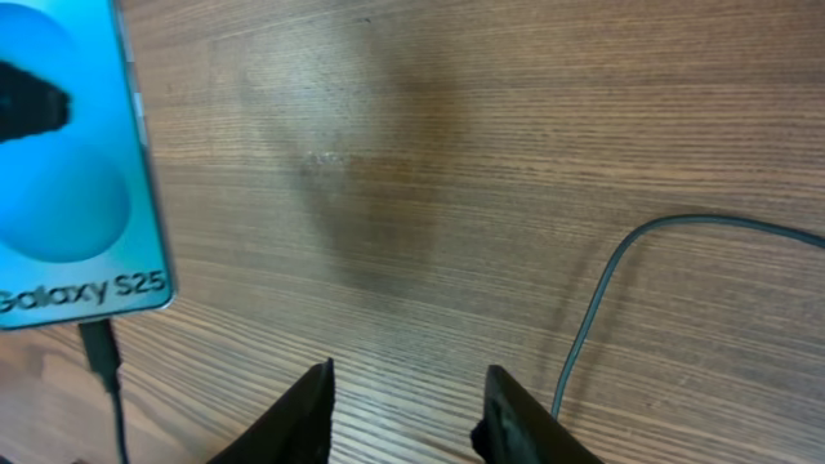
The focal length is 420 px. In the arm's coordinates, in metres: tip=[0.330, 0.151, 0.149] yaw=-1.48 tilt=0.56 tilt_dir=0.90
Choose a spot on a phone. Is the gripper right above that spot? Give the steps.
Phone: pixel (84, 249)
Where the gripper would land: (525, 279)
Error right in the image: about -0.148 m
Error up in the image: about 0.024 m
Image right, in the arm's axes = (cos(yaw), sin(yaw)) = (cos(-1.48), sin(-1.48)) = (0.091, -0.996)
Image up, in the arm's axes = (-sin(yaw), cos(yaw)) = (0.996, 0.091)
Move = error right * image right + error up * image up = -0.148 * (0.091, -0.996) + 0.024 * (0.996, 0.091) = (0.010, 0.150) m
Target = tip + move = (0.330, 0.151) + (0.010, 0.150) = (0.340, 0.301) m
Distance to move = sqrt(0.010^2 + 0.150^2) = 0.150 m
Lined up (within 0.02 m)? 0.150 >= 0.02, so no
